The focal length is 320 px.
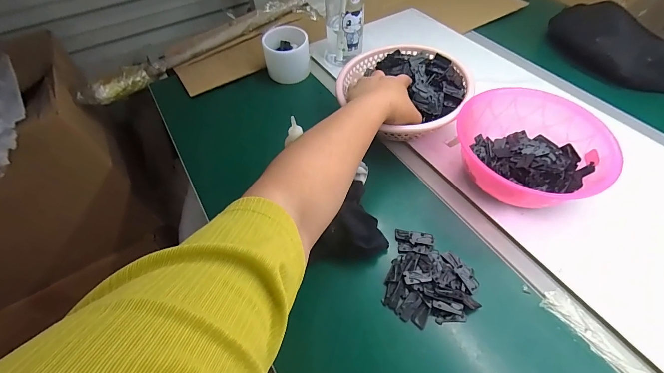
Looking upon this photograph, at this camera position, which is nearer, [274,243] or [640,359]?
[274,243]

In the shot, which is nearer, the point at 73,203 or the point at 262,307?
the point at 262,307

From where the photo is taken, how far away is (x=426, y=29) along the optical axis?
725mm

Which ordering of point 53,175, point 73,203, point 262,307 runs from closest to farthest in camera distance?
point 262,307
point 53,175
point 73,203

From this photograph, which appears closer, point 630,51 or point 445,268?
point 445,268

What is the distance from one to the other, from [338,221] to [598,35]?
23.47 inches

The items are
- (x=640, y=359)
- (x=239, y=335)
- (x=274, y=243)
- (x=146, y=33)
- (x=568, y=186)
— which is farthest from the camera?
(x=146, y=33)

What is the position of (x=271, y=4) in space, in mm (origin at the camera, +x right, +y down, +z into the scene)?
(-136, -413, 732)

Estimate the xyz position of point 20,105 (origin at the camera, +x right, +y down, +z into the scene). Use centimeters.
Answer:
(-54.0, -14.0, 56.0)

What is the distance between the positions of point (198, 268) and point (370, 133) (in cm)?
25.2

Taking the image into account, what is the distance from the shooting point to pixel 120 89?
64.3 cm

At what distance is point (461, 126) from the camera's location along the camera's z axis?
1.460 feet

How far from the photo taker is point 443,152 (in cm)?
52.2

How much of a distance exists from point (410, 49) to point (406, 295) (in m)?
0.407

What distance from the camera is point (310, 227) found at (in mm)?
318

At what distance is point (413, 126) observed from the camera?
0.464 metres

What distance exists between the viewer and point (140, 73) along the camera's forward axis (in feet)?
2.141

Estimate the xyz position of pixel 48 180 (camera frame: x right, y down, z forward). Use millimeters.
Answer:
(-507, -10, 578)

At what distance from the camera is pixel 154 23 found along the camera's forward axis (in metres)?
0.821

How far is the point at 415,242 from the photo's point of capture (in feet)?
1.372

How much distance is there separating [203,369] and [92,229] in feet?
2.325

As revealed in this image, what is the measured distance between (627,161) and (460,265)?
335 mm

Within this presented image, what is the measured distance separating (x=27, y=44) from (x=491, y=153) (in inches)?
34.70
